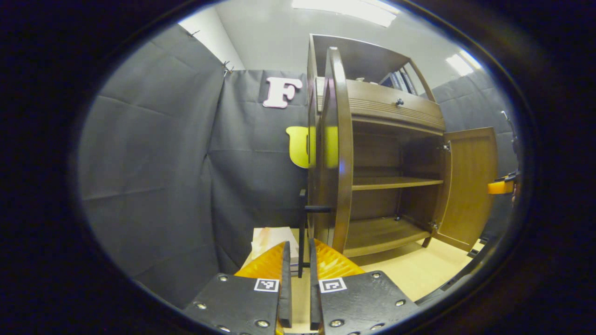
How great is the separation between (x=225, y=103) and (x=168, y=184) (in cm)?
77.8

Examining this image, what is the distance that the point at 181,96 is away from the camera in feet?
1.809

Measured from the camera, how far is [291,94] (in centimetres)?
100.7

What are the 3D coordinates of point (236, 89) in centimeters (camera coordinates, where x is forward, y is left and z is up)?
(95.8, 48.2, 73.5)

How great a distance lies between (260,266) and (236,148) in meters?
0.968

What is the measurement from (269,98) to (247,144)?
1.451ft

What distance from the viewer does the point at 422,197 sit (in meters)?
0.568

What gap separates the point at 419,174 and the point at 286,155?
2.732ft

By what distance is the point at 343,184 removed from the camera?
0.141m

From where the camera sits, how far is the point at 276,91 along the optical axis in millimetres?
1007

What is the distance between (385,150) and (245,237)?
1.127 metres

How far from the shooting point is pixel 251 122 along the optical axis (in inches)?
38.07

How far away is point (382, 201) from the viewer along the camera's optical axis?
765 millimetres

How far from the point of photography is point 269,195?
96.2 cm

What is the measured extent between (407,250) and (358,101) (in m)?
0.732

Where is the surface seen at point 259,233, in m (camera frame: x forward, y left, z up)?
(0.559, 0.157, -0.300)

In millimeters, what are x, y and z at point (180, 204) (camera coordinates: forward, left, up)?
(585, 607, -203)

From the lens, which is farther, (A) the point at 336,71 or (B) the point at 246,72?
(B) the point at 246,72

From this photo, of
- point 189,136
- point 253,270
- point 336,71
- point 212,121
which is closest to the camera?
point 253,270

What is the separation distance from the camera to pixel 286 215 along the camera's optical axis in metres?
0.968

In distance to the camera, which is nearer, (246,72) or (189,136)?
(189,136)

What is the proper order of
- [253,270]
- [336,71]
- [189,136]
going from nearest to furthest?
[253,270]
[336,71]
[189,136]

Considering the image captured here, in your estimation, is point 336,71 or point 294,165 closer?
point 336,71
